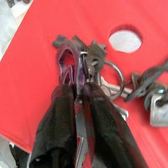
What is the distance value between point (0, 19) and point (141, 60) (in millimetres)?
987

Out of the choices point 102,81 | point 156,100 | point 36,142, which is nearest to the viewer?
point 36,142

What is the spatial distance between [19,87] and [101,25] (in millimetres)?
103

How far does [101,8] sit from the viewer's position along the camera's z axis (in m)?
0.144

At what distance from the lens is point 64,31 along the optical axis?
0.146m

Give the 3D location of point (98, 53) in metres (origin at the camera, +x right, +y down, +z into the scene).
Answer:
(0.013, -0.027, 0.128)

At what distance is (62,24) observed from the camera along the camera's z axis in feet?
0.492

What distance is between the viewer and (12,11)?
32.59 inches

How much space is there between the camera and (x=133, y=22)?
131 mm

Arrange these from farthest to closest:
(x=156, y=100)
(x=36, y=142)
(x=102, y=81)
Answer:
(x=102, y=81) → (x=156, y=100) → (x=36, y=142)

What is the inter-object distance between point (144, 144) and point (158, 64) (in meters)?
0.061

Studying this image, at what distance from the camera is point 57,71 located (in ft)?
0.423

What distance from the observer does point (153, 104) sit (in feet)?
0.317

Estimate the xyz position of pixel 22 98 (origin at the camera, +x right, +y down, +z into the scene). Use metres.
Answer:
(-0.061, 0.014, 0.136)

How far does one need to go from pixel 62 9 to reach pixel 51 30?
27 millimetres

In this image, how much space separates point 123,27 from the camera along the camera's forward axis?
0.134 meters

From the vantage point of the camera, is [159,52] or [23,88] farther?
[23,88]

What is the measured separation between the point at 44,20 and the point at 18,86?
0.266 ft

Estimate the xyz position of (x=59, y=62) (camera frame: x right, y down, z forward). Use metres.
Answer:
(-0.023, -0.020, 0.131)

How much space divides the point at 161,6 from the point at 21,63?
5.70 inches

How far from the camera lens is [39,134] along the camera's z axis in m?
0.060

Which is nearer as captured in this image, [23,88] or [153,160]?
[153,160]

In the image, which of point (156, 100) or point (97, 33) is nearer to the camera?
point (156, 100)
